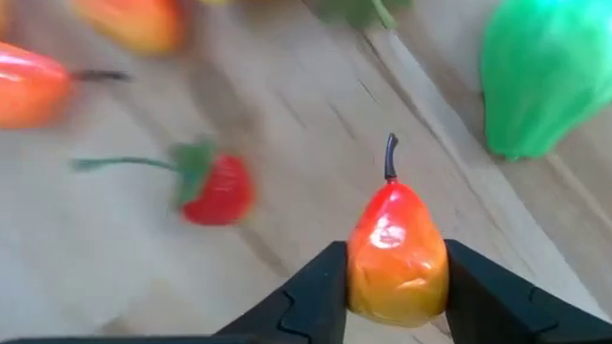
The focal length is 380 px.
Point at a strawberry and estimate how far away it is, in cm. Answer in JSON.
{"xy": [216, 189], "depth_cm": 13.1}
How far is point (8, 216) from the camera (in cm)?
15.8
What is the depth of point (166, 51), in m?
0.128
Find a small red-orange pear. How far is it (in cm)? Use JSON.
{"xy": [398, 257], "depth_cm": 9.0}
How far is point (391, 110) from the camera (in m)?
0.139
